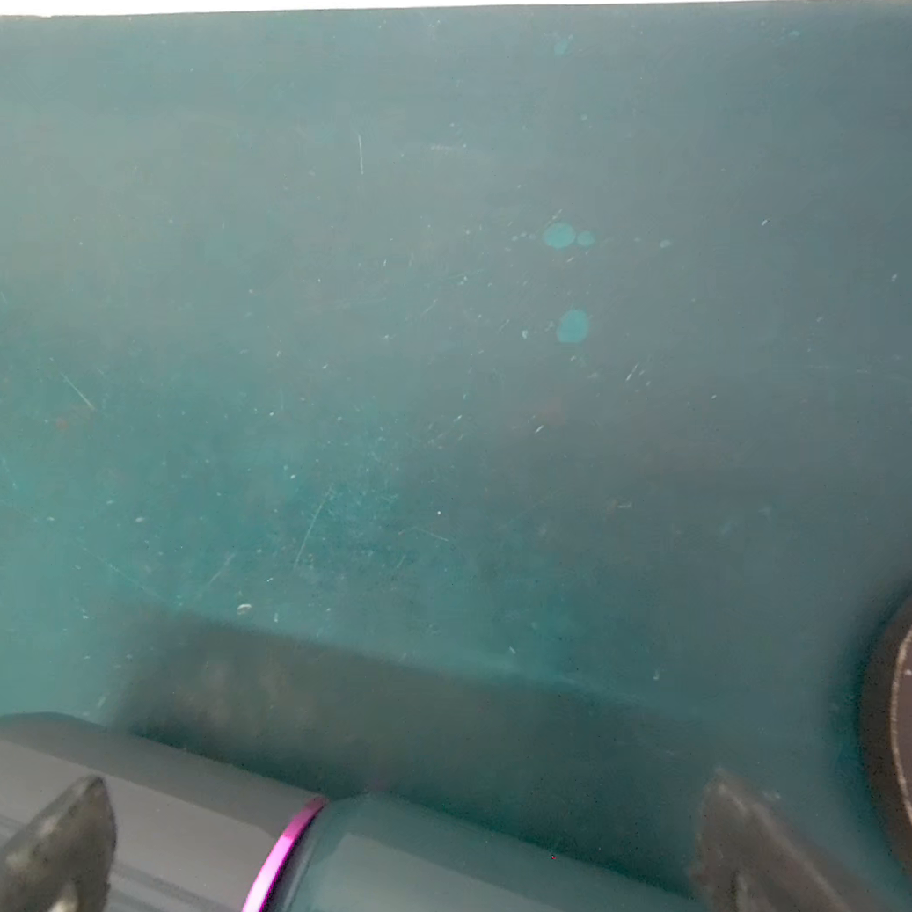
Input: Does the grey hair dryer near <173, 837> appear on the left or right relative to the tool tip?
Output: Left
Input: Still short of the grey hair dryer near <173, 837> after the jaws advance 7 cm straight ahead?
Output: No
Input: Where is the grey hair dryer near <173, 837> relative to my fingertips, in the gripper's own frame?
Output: Left 5.7 cm; down 5.5 cm; forward 3.2 cm
